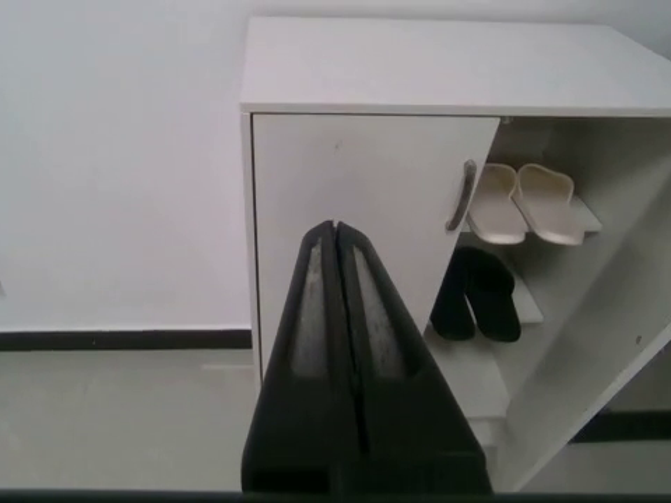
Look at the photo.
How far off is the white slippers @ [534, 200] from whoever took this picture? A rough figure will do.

The white slippers @ [534, 200] sit about 65cm away.

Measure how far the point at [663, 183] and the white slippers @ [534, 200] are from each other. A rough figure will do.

Roughly 14cm in a straight line.

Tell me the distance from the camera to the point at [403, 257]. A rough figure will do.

Somewhere near 54cm.

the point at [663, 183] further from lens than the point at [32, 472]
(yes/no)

no

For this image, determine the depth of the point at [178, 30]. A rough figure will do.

Maybe 58cm.

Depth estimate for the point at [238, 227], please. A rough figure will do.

Looks like 80cm.

